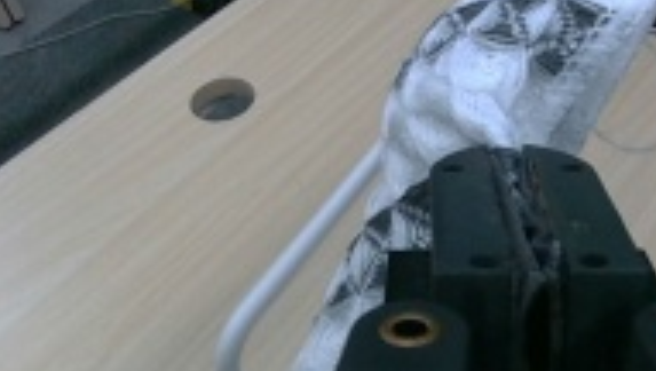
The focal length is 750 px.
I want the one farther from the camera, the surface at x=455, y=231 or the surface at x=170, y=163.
The farther one is the surface at x=170, y=163.
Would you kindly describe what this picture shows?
A black gripper is at a black-and-white patterned cloth above a light wooden table, which has a round hole in it and a white rod or tube nearby.
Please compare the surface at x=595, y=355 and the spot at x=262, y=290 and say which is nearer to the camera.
Going with the surface at x=595, y=355.
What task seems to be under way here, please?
Handling a patterned cloth
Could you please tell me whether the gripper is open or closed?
The gripper's jaws look almost fully closed.
